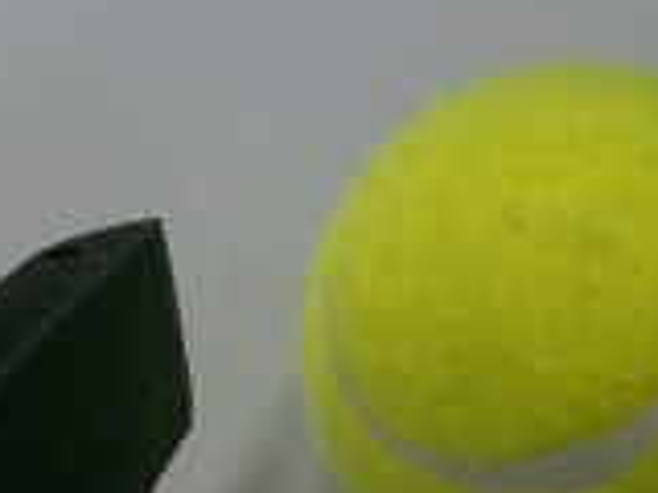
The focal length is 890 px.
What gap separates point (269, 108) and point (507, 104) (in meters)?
0.087

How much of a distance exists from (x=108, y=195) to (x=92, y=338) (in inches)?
3.12

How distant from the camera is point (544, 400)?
7.7cm

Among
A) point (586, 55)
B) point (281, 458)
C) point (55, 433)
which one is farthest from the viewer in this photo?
point (586, 55)

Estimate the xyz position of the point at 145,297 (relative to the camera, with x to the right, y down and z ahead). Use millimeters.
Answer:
(-17, 5, 92)

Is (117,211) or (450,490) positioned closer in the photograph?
(450,490)

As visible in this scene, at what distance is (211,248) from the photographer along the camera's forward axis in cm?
15.4

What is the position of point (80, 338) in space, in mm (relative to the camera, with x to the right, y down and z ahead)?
(-21, 8, 82)

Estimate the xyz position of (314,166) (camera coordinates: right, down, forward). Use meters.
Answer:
(-0.002, -0.014, 0.165)

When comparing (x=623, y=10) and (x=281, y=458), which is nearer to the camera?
(x=281, y=458)

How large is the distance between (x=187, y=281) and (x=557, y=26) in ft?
0.314

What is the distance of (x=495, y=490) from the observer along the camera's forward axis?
3.22 inches

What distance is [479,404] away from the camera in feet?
0.263

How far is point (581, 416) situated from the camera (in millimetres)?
76

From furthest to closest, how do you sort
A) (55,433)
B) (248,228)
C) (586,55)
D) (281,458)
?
1. (586,55)
2. (248,228)
3. (281,458)
4. (55,433)

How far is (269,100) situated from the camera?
0.173 meters

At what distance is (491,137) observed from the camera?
8.8 centimetres

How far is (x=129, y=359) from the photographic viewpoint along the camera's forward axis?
8.9cm

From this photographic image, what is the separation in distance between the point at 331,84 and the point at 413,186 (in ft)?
0.294

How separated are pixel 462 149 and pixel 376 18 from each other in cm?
10.4

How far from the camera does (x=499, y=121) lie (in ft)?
0.292

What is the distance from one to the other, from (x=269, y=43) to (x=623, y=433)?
0.124 metres
